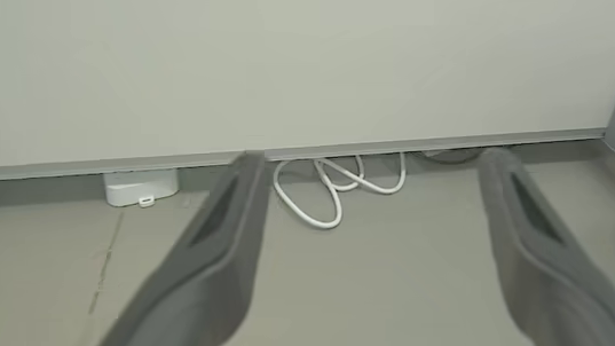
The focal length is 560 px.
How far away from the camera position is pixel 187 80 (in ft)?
2.275

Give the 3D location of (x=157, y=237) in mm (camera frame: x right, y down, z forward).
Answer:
(-188, 81, 760)

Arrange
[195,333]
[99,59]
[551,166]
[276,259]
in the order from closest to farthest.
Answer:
[195,333]
[99,59]
[276,259]
[551,166]

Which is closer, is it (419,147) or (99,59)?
(99,59)

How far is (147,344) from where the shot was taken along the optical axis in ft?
0.240

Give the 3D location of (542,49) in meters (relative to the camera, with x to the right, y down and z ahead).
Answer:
(0.320, -0.168, 0.716)

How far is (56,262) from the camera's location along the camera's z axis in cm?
72.6

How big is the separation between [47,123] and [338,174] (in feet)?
1.265

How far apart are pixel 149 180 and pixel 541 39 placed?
0.564 metres

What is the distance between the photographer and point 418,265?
28.26 inches

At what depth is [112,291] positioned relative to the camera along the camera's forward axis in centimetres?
69.0

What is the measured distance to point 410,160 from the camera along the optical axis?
2.890 feet

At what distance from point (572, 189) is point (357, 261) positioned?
1.212 feet

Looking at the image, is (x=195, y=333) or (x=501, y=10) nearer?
(x=195, y=333)

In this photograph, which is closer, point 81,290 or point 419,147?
point 81,290

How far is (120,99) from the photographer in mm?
701

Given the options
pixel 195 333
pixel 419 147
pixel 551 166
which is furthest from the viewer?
pixel 551 166

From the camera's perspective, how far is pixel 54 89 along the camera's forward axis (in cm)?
68.5

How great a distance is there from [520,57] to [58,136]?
0.599 meters

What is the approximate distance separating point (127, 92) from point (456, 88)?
0.418 meters

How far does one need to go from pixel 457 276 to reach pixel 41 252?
51.3 centimetres

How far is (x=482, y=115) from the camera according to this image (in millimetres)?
777

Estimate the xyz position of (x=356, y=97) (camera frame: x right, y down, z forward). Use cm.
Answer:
(6.6, -10.0, 73.4)
